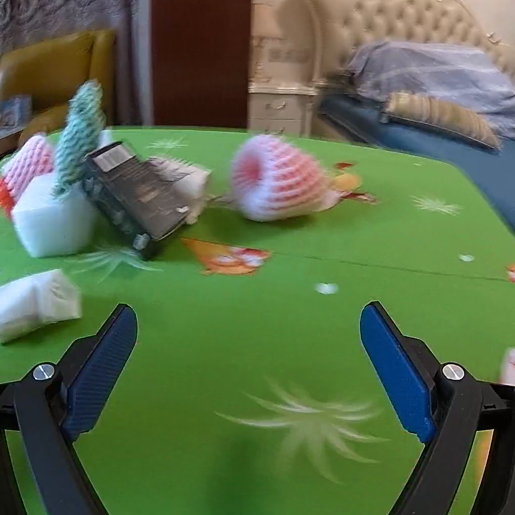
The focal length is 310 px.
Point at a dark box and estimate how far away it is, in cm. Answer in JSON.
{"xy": [121, 184], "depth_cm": 20.9}
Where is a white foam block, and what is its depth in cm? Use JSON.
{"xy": [50, 228], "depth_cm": 21.2}
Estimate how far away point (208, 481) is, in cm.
10.4
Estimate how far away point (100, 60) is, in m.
1.388
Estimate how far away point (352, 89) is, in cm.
162.4
